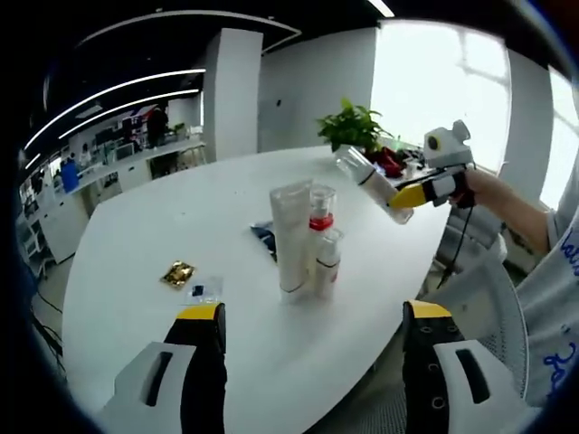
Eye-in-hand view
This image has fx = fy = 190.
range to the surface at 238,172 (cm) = 83.1
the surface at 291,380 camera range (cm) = 17.6
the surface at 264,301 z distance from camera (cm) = 28.0
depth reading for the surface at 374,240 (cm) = 44.0
